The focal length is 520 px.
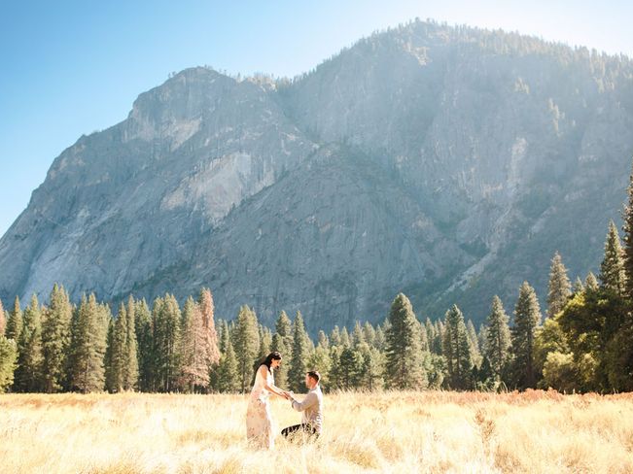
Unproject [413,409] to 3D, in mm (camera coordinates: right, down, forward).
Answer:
(3273, 5817, 17408)

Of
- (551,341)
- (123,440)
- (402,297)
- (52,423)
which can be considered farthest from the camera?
(402,297)

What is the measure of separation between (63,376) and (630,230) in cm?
6971

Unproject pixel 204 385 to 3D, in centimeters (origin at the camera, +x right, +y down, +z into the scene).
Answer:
(-1641, 2176, 7533)

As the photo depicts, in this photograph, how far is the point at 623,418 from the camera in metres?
12.8

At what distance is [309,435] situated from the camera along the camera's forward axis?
11124 millimetres

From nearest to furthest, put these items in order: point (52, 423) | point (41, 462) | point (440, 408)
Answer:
1. point (41, 462)
2. point (52, 423)
3. point (440, 408)

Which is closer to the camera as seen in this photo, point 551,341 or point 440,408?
point 440,408

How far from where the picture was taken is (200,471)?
801cm

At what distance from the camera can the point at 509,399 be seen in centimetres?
2028

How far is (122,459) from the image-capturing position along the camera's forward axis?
793 centimetres

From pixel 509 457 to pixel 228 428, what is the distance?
21.8ft

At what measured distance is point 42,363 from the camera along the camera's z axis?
69.4 meters

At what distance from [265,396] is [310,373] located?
1.22m

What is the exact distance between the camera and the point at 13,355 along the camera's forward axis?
54974 mm

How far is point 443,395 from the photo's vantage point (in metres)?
23.5

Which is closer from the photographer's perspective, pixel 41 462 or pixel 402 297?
pixel 41 462

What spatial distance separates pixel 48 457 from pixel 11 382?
59885 mm

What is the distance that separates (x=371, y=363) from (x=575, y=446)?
69528mm

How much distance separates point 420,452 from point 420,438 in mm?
1246

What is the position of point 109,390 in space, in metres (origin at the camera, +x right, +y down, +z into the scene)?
(-30.84, 22.95, 76.25)

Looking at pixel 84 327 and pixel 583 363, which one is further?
pixel 84 327

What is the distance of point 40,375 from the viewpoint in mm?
69530
